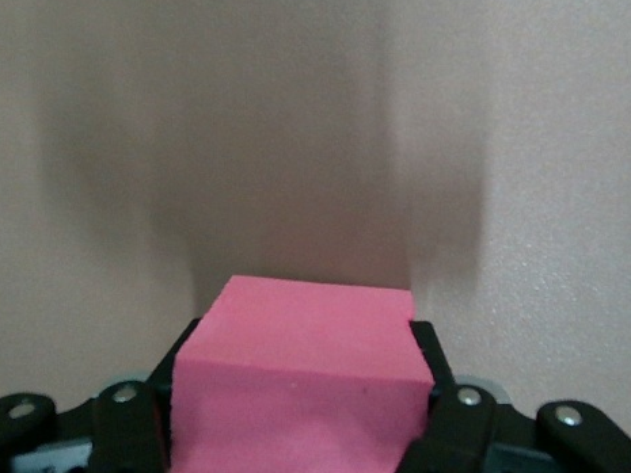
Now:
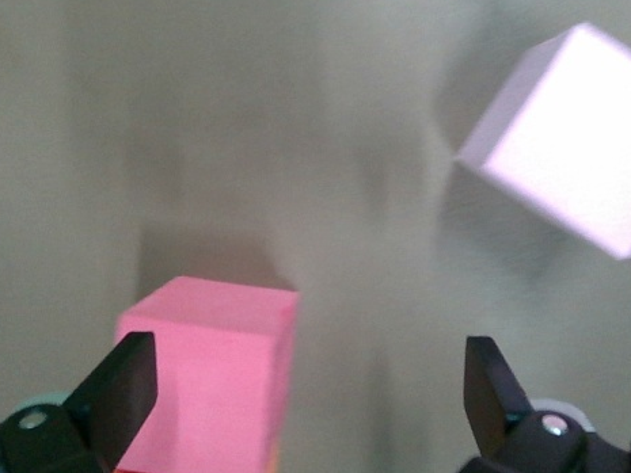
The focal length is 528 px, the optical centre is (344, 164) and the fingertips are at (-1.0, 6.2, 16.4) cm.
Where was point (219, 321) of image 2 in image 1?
[324, 352]
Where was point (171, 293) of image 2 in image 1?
[238, 306]
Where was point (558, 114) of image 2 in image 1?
out of view
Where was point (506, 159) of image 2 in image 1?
out of view
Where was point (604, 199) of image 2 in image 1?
out of view
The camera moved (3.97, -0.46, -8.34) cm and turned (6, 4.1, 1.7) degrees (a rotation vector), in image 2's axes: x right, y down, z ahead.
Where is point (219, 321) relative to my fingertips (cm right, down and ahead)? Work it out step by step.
In image 1: (324, 352)
Lens distortion: small
Corrected for the turn = (324, 352) rotated by (-6, -4.1, -1.7) degrees = (291, 419)
Disparity in y = 419 - 321 = 98 px
Pixels from centre = 419 - 164 = 255 px
Depth = (focal length × move down - pixels from centre × move ahead) / disparity = (528 × (-0.46) - 255 × (-8.34)) / 98 = (-242.88 - (-2126.7)) / 98 = 1883.82 / 98 = 19.2 cm
Right of the camera = (x - centre x) × depth / focal length = (219 - 344) × 19.2 / 528 = -4.5 cm
Down from the camera = (y - centre y) × depth / focal length = (321 - 164) × 19.2 / 528 = 5.7 cm
From the fingertips = (right, down, depth) - fingertips = (-4.5, 5.7, 19.2) - (-1.0, 6.2, 16.4) = (-3.5, -0.5, 2.8) cm
Between the fingers? no
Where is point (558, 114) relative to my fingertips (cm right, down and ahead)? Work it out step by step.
In image 1: out of view, so can't triangulate
Estimated depth ≈ 18.2 cm
Right of the camera = (x - centre x) × depth / focal length = (558 - 344) × 18.2 / 528 = 7.4 cm
Down from the camera = (y - centre y) × depth / focal length = (114 - 164) × 18.2 / 528 = -1.7 cm
From the fingertips = (right, down, depth) - fingertips = (7.4, -1.7, 18.2) - (-1.0, 6.2, 16.4) = (8.4, -7.9, 1.8) cm
Between the fingers? no
